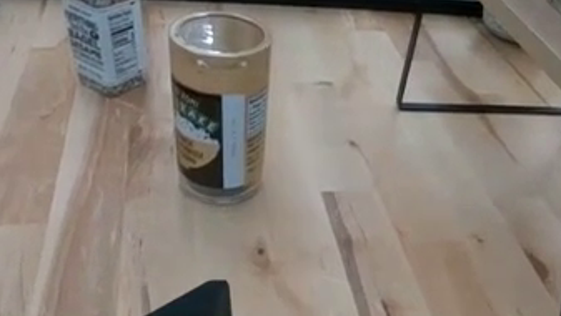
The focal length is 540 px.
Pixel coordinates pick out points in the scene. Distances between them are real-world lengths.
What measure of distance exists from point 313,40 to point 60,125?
0.899 feet

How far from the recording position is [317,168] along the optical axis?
16.42 inches

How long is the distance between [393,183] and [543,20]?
0.522ft

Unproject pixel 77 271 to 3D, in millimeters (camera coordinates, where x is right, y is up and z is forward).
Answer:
(-116, -67, 323)

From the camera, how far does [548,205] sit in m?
0.40

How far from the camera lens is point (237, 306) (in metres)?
0.31

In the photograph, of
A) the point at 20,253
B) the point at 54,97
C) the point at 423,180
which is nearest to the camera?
the point at 20,253

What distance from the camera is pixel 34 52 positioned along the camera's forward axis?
0.52 m

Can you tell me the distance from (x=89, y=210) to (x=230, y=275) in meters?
0.11

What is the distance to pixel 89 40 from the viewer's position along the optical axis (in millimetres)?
446

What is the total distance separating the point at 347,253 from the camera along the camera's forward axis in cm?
34.8

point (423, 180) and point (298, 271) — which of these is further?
point (423, 180)

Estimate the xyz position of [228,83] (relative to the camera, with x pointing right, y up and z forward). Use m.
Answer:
(-0.028, 0.041, 0.320)

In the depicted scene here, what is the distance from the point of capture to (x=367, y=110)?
49.0 cm

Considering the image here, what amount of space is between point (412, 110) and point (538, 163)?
0.12 meters

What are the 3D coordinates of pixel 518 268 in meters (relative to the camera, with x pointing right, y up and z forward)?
(0.162, -0.075, 0.346)

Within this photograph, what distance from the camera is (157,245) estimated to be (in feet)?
1.13

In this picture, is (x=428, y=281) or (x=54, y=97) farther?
(x=54, y=97)

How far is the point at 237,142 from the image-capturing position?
34.5cm

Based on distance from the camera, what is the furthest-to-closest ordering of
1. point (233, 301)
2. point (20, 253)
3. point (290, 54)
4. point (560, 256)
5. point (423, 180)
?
point (290, 54) → point (423, 180) → point (560, 256) → point (20, 253) → point (233, 301)

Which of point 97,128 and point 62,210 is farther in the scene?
point 97,128

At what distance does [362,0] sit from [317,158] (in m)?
0.31

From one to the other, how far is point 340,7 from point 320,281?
0.43 metres
